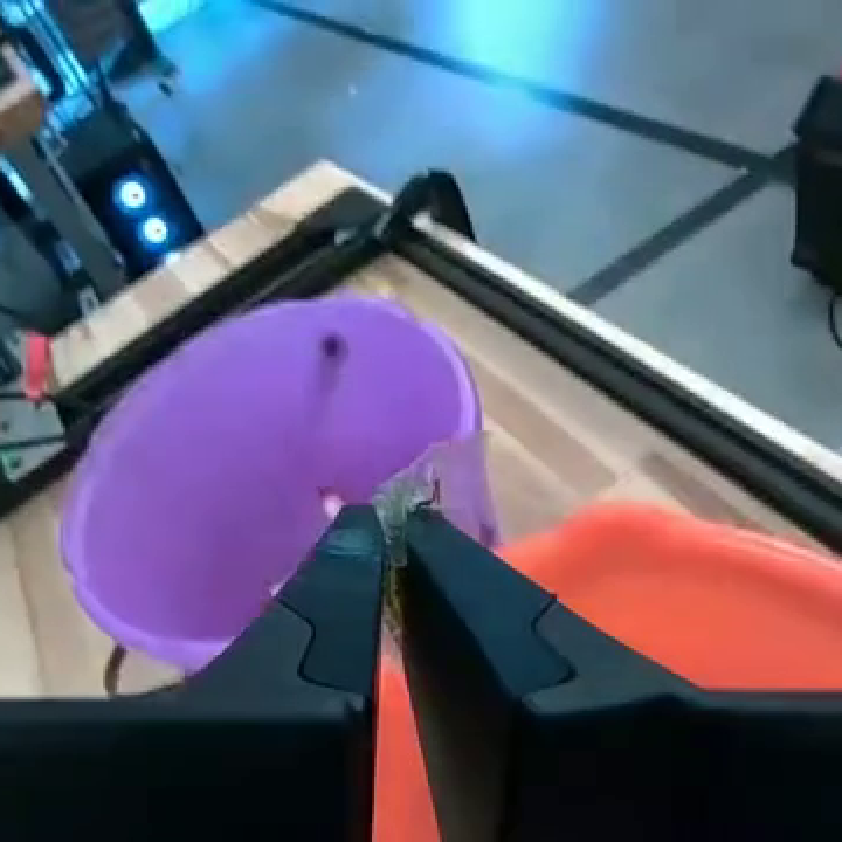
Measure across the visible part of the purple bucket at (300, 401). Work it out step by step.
Real span ≈ 17.0 cm
Opposite edges: (80, 601), (411, 318)
Span in pixels = √((411 - 80)² + (601 - 318)²) = 435 px
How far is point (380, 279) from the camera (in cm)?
57.2
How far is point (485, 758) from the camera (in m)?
0.07
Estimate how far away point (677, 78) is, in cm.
211.9
